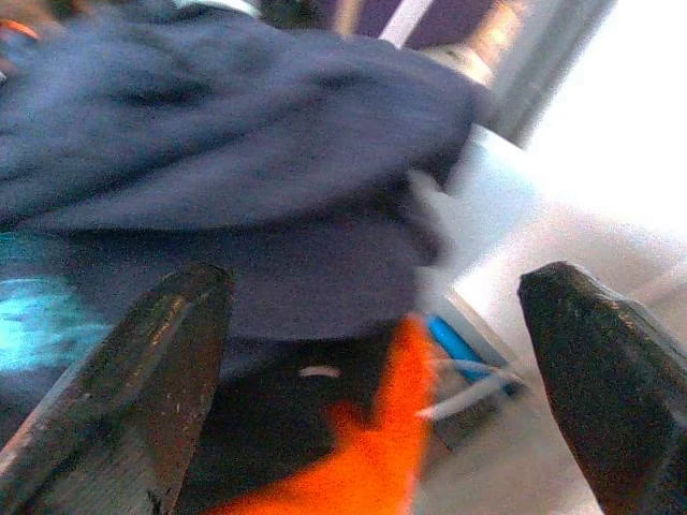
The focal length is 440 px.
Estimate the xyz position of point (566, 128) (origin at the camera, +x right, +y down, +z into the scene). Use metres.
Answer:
(0.316, -0.174, 0.609)

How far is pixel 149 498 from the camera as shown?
0.068m

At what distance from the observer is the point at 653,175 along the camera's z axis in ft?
1.820

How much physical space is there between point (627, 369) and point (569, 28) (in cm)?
58.6

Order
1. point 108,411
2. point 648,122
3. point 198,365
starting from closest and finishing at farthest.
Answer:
point 108,411 < point 198,365 < point 648,122

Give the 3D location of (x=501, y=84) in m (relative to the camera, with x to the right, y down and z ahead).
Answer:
(0.221, -0.232, 0.600)

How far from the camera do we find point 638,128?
0.546 metres

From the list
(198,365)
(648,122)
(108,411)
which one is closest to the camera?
(108,411)

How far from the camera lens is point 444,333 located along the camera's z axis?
87.5cm

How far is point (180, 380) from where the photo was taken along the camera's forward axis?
2.80 inches

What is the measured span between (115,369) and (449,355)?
0.855 m

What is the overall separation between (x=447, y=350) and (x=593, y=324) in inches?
32.49

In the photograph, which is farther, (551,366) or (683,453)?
(551,366)

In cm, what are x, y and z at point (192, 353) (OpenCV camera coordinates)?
(-2.6, 1.8, 7.6)

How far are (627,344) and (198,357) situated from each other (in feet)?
0.236

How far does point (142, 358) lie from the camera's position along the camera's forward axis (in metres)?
0.062

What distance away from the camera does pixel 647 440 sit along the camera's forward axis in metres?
0.062

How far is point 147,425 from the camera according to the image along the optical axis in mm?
62

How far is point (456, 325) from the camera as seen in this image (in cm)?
88.1

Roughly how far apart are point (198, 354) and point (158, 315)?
0.043 feet

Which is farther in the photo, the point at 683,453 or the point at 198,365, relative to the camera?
the point at 198,365
